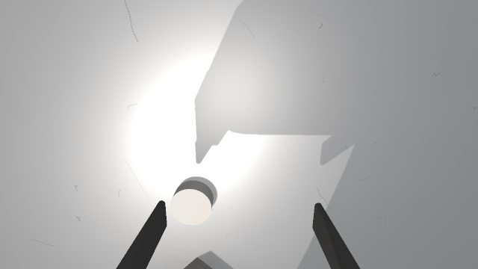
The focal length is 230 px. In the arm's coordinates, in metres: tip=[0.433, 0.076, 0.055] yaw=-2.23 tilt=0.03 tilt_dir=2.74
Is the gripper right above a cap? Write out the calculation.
Cap: pixel (192, 202)
Where the gripper would land: (239, 172)
Offset right in the picture ≈ -0.039 m
Offset up in the picture ≈ -0.021 m
Picture right, in the arm's axes = (cos(yaw), sin(yaw)) = (cos(-2.23), sin(-2.23)) = (-0.612, -0.790)
Picture up, in the arm's axes = (-sin(yaw), cos(yaw)) = (0.790, -0.612)
Move = offset right * picture right + offset up * picture up = -0.039 * (-0.612, -0.790) + (-0.021) * (0.790, -0.612) = (0.007, 0.044) m
Goal = tip + move = (0.433, 0.076) + (0.007, 0.044) = (0.440, 0.120) m
Length of the move = sqrt(0.007^2 + 0.044^2) = 0.045 m
Lined up (within 0.02 m)? 0.045 >= 0.02, so no
